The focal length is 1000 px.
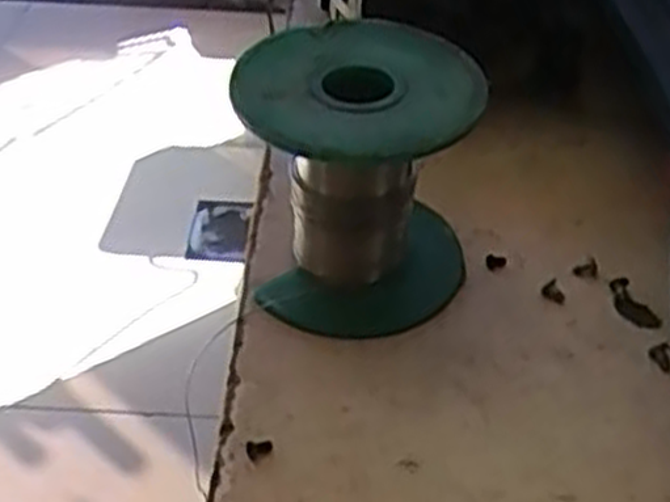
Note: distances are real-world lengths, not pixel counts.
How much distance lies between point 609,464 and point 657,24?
0.152 meters

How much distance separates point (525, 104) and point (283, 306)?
13.5 centimetres

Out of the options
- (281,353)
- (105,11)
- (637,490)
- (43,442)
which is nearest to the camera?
(637,490)

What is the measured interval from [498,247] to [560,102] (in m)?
0.083

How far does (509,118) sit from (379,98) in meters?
0.117

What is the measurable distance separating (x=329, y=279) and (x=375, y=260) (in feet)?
0.049

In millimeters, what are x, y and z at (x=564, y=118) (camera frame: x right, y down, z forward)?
(84, -49, 367)

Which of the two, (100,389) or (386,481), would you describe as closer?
(386,481)

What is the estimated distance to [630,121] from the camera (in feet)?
1.158

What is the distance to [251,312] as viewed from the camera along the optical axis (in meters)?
0.291

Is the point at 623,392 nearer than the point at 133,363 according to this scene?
Yes

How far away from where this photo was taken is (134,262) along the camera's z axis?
134.9cm

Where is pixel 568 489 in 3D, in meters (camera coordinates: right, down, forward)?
(0.059, 0.060, 0.252)

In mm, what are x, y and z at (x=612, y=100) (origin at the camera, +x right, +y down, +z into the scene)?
(100, -54, 360)

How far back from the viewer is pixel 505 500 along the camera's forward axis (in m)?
0.248

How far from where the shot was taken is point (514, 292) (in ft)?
0.993

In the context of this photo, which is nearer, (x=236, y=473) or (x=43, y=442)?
(x=236, y=473)

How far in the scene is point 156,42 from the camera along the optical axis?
1664 mm

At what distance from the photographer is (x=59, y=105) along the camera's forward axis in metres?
1.540

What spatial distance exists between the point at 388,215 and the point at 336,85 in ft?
0.134

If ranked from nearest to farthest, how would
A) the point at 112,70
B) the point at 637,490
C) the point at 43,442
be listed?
1. the point at 637,490
2. the point at 43,442
3. the point at 112,70

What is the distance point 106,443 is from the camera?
114.9 cm

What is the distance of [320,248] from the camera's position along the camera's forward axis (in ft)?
0.972
